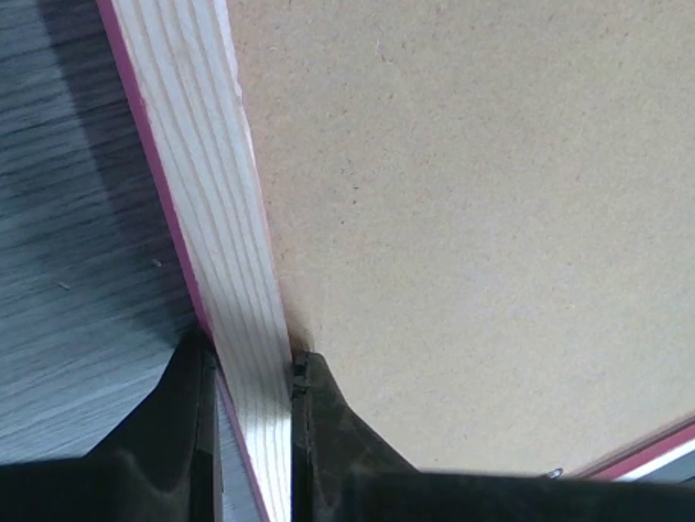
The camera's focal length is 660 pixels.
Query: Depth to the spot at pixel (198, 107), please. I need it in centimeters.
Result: approximately 10.4 cm
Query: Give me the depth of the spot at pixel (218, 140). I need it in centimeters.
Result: approximately 10.8 cm
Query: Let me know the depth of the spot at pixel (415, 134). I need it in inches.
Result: approximately 5.2 in
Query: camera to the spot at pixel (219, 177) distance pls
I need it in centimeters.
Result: approximately 11.2 cm
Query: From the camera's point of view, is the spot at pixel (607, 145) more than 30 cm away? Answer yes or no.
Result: no
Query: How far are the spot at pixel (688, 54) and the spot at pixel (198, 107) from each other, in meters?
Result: approximately 0.112 m
